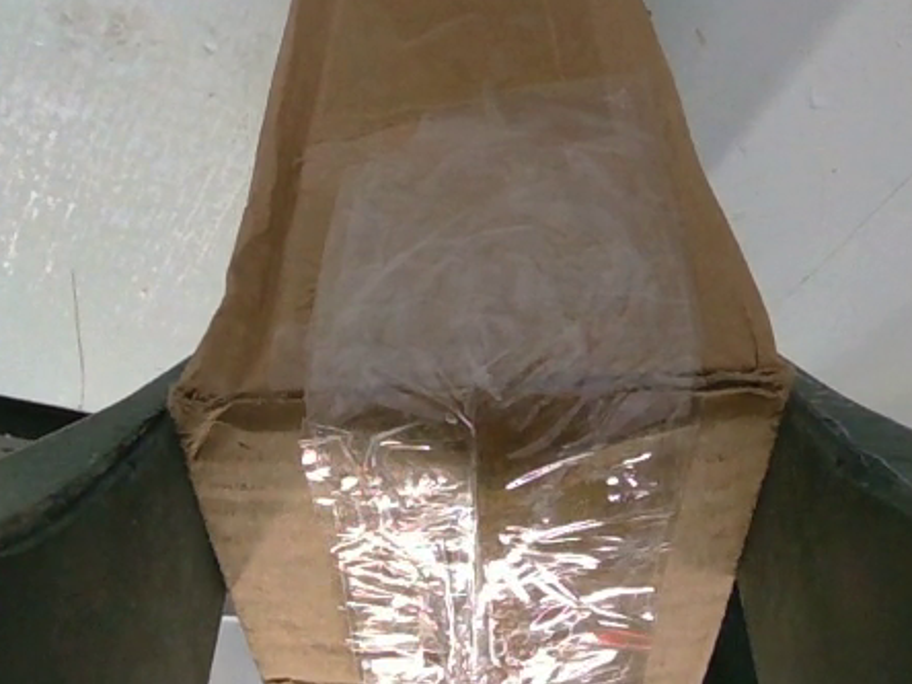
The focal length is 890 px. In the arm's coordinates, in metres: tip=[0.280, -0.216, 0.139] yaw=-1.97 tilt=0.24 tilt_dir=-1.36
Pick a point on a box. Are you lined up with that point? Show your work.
Box: pixel (485, 344)
Going straight down, the gripper lands at: (486, 347)
Error right in the picture ≈ -0.005 m
Error up in the picture ≈ 0.029 m
Picture right, in the arm's axes = (cos(yaw), sin(yaw)) = (cos(-1.97), sin(-1.97)) = (-0.389, -0.921)
Picture up, in the arm's axes = (-sin(yaw), cos(yaw)) = (0.921, -0.389)
Move = error right × picture right + error up × picture up = -0.005 × (-0.389, -0.921) + 0.029 × (0.921, -0.389) = (0.029, -0.007) m
Goal = tip + move = (0.280, -0.216) + (0.029, -0.007) = (0.309, -0.223) m
Distance to move = √(0.029² + (-0.007)²) = 0.030 m
Lined up (within 0.02 m)? 0.030 ≥ 0.02, so no
